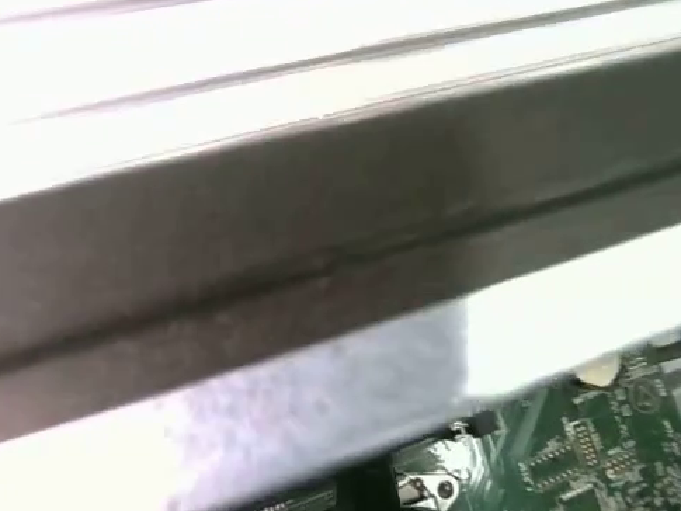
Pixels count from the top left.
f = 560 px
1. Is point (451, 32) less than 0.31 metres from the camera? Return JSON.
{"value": true}
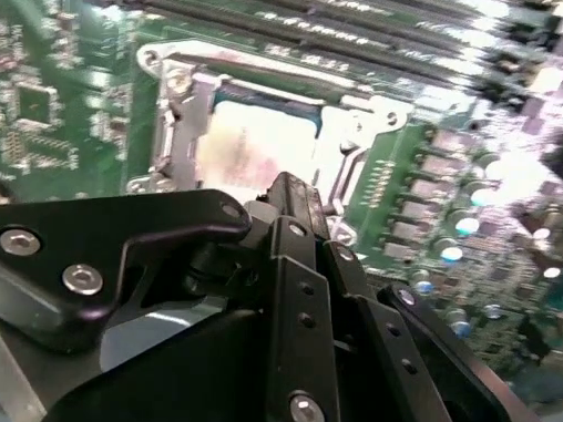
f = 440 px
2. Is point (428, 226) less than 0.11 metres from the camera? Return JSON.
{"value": false}
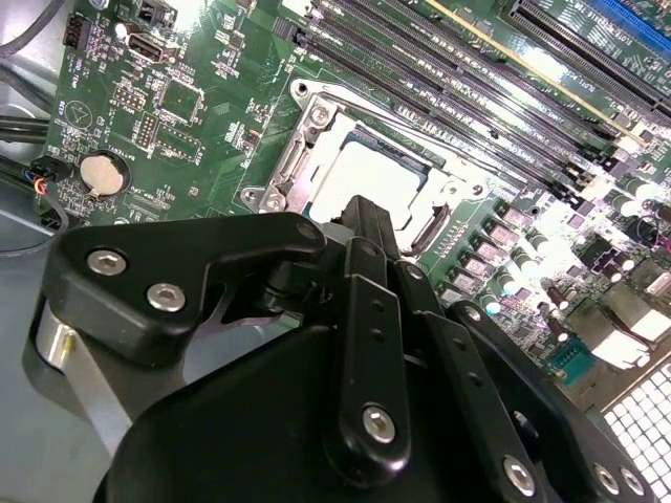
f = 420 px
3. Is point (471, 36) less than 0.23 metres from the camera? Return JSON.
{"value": true}
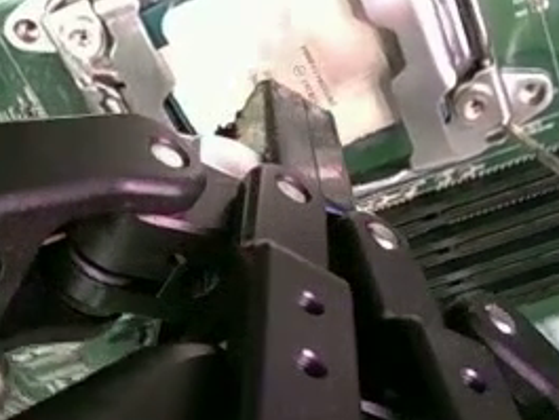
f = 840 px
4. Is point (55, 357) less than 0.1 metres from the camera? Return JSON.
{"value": false}
